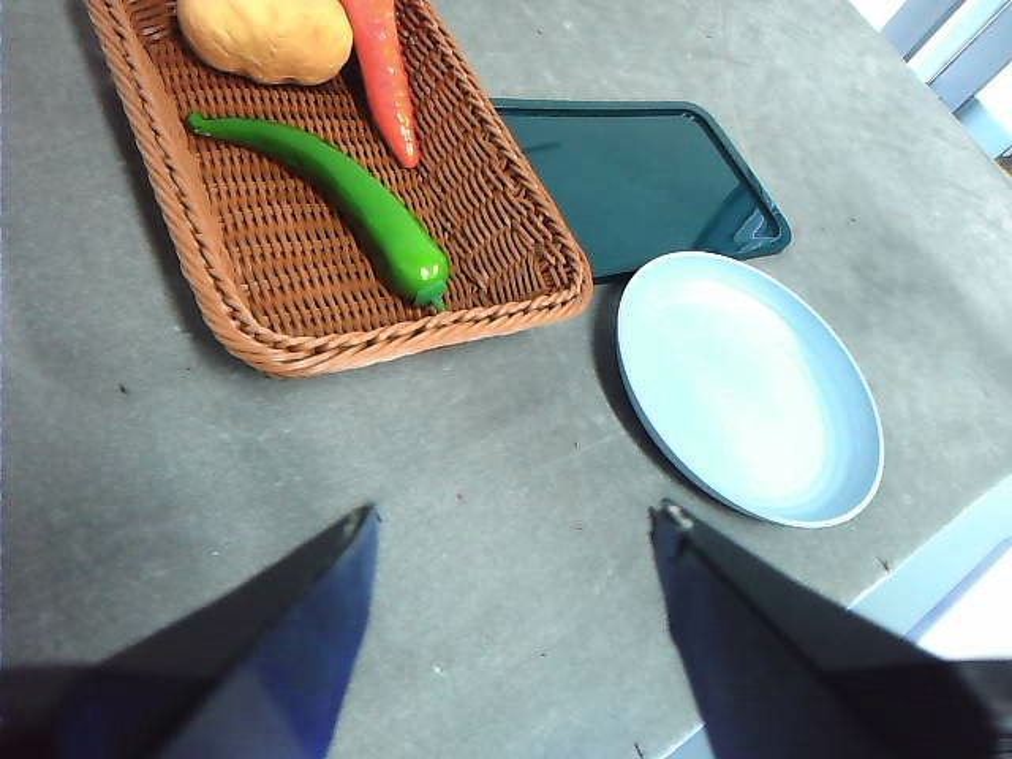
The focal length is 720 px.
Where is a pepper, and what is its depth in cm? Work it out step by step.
Pixel: (408, 261)
Endpoints: (237, 117), (445, 281)
Span in pixels = sqrt((445 - 237)^2 + (281 - 117)^2) = 265 px
True span ≈ 14.3 cm
Depth = focal length * true span / span in pixels = 720 * 14.3 / 265 = 38.9 cm
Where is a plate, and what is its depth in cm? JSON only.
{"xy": [750, 394], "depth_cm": 47.1}
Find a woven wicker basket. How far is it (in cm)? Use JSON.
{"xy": [290, 293], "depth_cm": 35.6}
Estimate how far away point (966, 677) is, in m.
0.055
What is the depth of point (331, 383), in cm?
35.4
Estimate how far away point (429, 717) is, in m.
0.295
